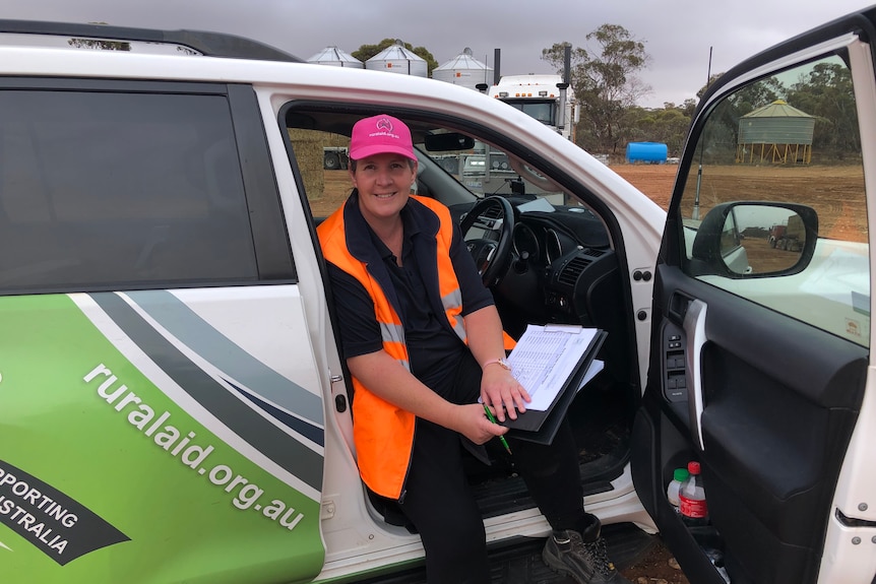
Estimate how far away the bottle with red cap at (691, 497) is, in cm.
171.3
